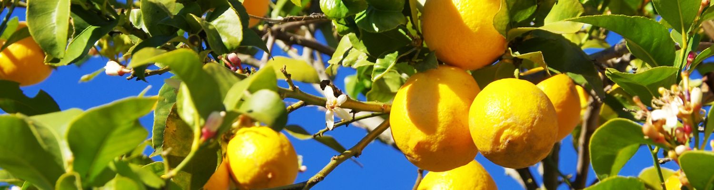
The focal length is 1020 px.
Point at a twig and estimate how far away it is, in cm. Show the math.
Pixel: (292, 18)
Edge pixels: (251, 17), (328, 18)
Size in the image = sqrt((328 - 251)^2 + (18 - 17)^2) = 77 px
True size: about 6.3 cm
Distance = focal length * true size / size in the image = 1020 * 6.3 / 77 = 83.5 cm
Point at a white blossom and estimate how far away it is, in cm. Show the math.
Pixel: (334, 107)
Edge pixels: (331, 87), (334, 126)
Size in the image = sqrt((334 - 331)^2 + (126 - 87)^2) = 39 px
True size: about 3.0 cm
Distance = focal length * true size / size in the image = 1020 * 3.0 / 39 = 78.5 cm
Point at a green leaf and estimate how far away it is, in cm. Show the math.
Pixel: (639, 38)
Edge pixels: (569, 19), (674, 54)
Size in the image = sqrt((674 - 569)^2 + (54 - 19)^2) = 111 px
True size: about 7.9 cm
Distance = focal length * true size / size in the image = 1020 * 7.9 / 111 = 72.6 cm
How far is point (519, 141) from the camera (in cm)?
69.2
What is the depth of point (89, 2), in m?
0.770
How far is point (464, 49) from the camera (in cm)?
75.7
